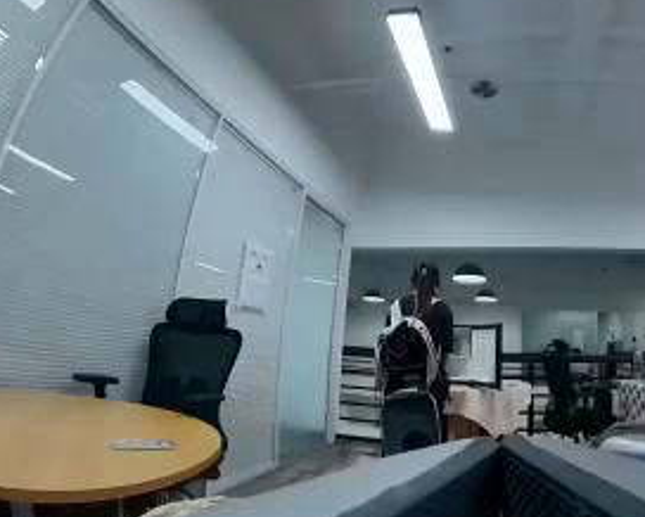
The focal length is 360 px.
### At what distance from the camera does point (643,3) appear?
63.4 inches, roughly.

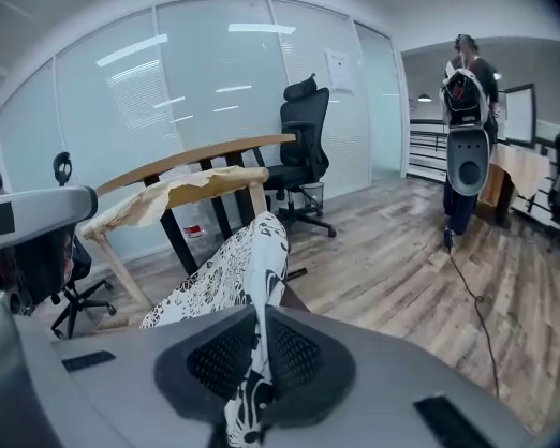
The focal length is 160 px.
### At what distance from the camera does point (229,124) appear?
47.5 inches, roughly.

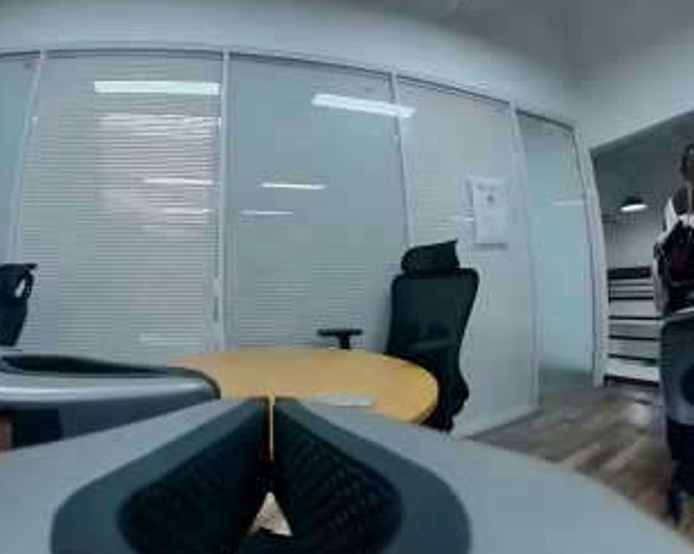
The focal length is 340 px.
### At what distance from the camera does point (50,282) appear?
48.9 inches, roughly.

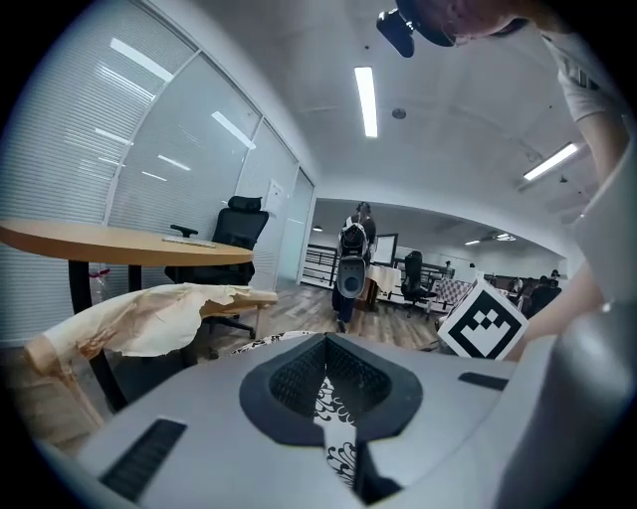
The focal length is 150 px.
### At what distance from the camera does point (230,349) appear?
33.6 inches, roughly.

